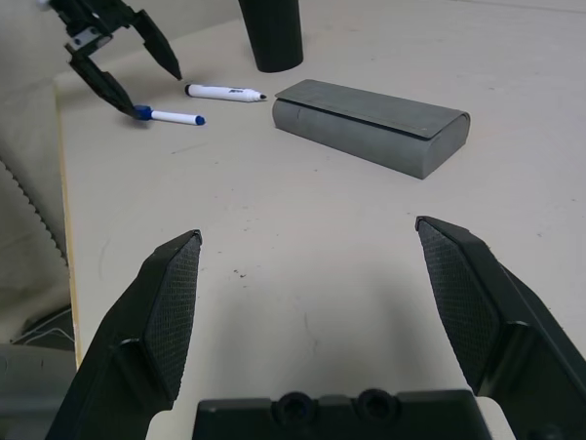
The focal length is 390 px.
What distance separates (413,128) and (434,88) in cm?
13.0

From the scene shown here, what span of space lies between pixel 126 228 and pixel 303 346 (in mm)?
154

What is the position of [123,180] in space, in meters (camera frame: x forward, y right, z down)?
(0.304, -0.137, -0.032)

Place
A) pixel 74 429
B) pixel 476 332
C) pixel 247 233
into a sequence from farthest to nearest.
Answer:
pixel 247 233, pixel 476 332, pixel 74 429

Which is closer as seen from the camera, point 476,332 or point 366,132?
point 476,332

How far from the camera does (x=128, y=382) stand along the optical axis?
0.080m

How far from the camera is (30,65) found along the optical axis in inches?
30.81

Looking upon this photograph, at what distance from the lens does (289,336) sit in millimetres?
178

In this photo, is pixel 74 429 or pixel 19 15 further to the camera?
pixel 19 15

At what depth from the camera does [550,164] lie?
0.236m

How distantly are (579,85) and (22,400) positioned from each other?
55.7 cm

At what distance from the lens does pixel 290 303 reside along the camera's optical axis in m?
0.191

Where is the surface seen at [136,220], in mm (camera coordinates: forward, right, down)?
(263, -108, 0)

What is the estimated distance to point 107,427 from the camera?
7.1cm

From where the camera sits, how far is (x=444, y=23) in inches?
18.38

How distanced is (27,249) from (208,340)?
967 mm

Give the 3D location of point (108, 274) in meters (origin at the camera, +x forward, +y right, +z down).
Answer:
(0.226, -0.110, 0.033)

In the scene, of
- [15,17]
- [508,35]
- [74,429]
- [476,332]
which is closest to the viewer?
[74,429]

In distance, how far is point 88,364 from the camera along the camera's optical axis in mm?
73

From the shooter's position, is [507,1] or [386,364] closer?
[386,364]

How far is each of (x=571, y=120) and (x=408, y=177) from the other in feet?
0.420

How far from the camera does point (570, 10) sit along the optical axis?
0.434m

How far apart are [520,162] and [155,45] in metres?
0.353
